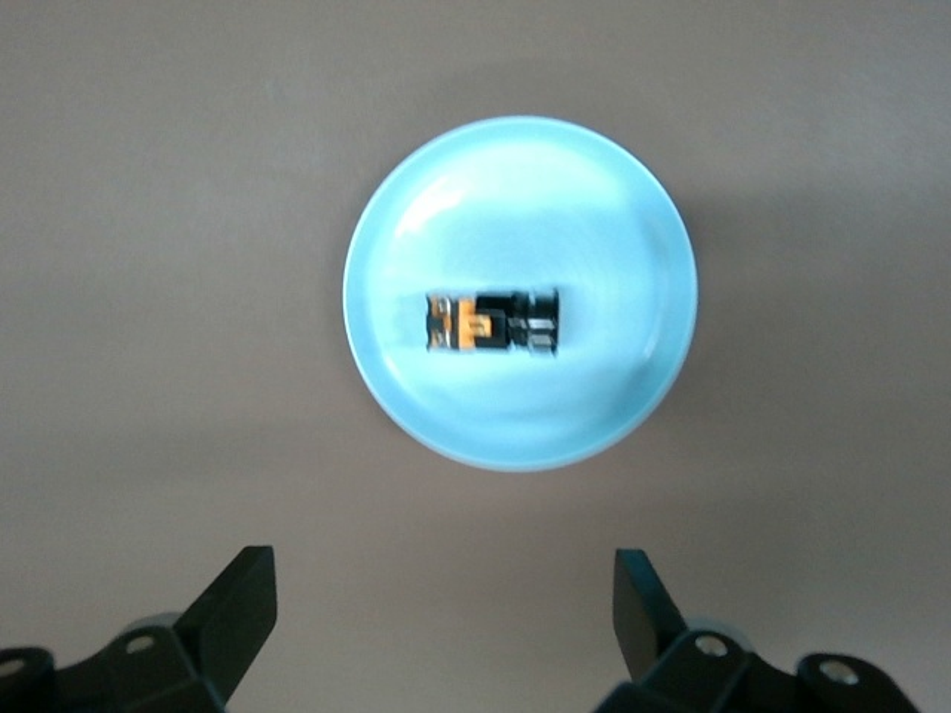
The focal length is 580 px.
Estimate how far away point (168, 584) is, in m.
0.371
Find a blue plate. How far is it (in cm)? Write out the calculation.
Location: (513, 201)
Edges: (343, 294), (696, 294)
Size in pixels = 696 - 343 = 353 px
Real size ~ 18.6 cm
Distance = focal length * real size / size in pixels = 580 * 18.6 / 353 = 30.6 cm
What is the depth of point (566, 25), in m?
0.287
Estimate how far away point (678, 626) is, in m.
0.116
